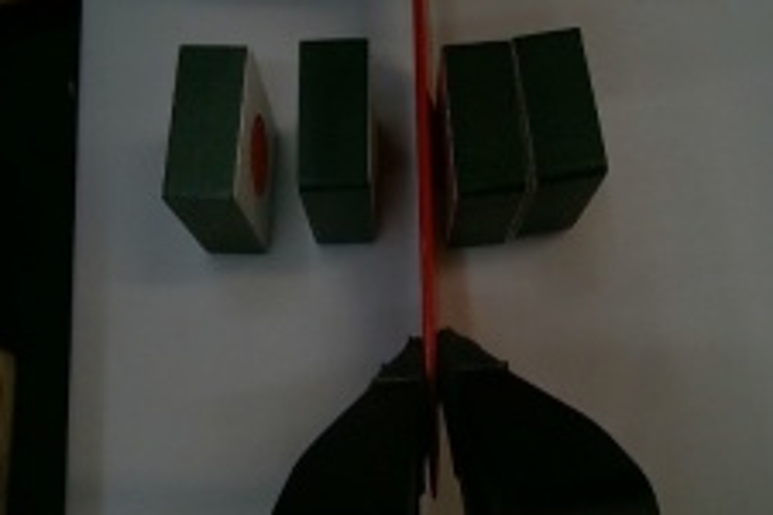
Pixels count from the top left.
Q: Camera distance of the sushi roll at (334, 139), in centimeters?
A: 15.2 cm
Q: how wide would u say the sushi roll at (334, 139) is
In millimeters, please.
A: 20 mm
